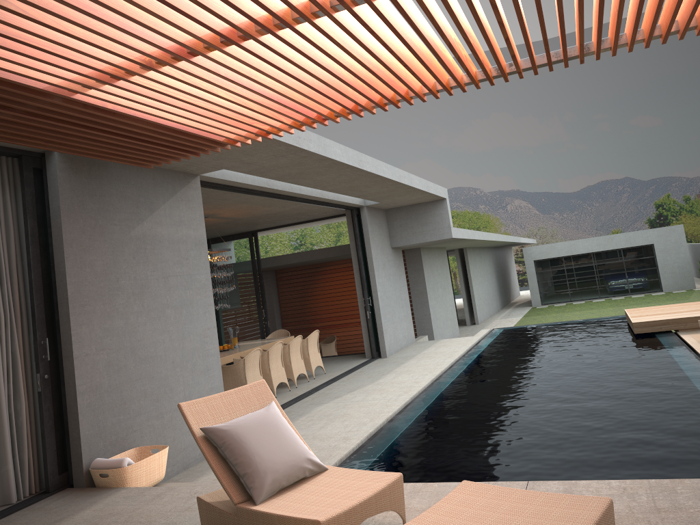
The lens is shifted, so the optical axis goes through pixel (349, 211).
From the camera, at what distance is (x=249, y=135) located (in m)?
5.33

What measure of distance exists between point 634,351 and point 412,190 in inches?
187

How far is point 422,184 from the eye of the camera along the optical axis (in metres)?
12.0

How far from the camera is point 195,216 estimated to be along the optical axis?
729 cm

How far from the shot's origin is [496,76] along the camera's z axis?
15.4 ft

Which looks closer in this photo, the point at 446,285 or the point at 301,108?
the point at 301,108

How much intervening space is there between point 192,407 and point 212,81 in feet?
6.69

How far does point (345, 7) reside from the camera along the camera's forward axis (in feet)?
10.0

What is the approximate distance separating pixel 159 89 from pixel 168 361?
353cm

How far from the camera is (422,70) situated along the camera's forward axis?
4.45m

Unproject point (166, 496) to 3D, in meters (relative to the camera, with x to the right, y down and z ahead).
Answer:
(-1.39, 2.16, 4.58)

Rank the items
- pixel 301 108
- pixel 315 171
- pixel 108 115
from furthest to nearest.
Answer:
1. pixel 315 171
2. pixel 301 108
3. pixel 108 115

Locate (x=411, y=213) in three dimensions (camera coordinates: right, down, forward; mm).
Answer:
(1441, 43, 14224)

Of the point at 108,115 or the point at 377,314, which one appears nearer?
the point at 108,115

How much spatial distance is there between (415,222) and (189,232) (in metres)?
7.86

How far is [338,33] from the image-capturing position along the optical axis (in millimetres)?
3503

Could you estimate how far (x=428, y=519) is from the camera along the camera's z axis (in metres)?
2.80

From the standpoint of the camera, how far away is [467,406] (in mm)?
7431

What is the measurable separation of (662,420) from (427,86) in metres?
3.95

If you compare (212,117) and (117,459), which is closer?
(212,117)

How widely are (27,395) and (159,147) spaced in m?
2.43

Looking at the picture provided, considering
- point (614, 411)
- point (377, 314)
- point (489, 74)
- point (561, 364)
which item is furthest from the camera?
point (377, 314)

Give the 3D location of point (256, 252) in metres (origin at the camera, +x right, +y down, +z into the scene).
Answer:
(-2.32, 1.01, 14.99)
